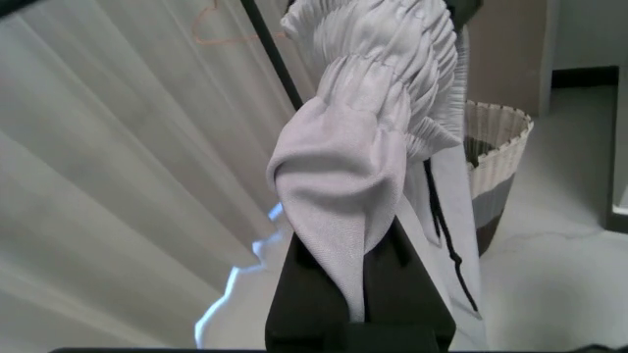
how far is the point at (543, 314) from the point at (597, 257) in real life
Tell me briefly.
Close to 25 centimeters.
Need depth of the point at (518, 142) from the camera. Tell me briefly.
Around 79 centimeters.
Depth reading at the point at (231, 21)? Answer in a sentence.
Its depth is about 117 centimeters.
